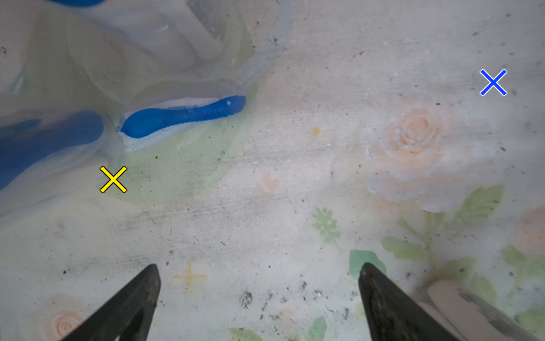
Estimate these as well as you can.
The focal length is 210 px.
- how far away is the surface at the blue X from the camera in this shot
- approximately 186 mm
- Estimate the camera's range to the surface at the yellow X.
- approximately 183 mm
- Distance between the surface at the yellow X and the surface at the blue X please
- approximately 346 mm
